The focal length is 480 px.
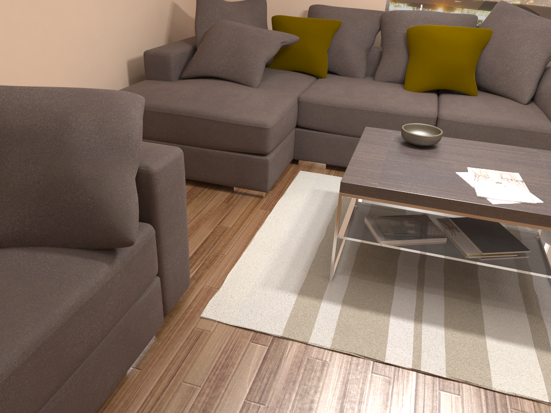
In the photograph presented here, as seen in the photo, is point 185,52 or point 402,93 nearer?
point 402,93

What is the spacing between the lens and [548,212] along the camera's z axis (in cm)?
197

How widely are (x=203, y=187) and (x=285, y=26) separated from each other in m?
1.71

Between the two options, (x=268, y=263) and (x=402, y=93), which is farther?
(x=402, y=93)

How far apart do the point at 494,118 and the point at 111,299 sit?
8.97ft

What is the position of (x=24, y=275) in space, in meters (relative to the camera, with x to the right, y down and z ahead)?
(-0.76, 0.21, 1.44)

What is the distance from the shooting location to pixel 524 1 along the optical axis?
161 inches

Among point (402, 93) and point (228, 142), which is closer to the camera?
point (228, 142)

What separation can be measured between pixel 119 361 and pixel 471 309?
1.59m

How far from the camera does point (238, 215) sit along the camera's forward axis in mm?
2991

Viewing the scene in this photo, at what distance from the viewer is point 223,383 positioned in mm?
1824

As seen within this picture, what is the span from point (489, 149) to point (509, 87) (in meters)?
1.17

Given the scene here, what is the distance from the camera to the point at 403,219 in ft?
8.02

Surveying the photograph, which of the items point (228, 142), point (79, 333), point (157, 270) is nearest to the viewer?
point (79, 333)

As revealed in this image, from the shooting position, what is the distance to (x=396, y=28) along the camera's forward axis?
3.89 meters

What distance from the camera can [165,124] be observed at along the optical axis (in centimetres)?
317

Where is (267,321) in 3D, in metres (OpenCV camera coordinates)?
(-0.04, 0.51, 2.13)

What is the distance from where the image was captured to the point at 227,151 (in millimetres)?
3136

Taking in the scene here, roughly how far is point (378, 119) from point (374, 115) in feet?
0.14

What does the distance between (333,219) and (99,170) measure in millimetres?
1702

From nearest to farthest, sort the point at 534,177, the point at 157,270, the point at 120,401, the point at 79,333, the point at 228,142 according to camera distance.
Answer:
the point at 79,333
the point at 120,401
the point at 157,270
the point at 534,177
the point at 228,142

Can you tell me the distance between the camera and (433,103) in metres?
3.44

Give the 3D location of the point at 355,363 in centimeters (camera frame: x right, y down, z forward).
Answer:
(33, 64, 194)
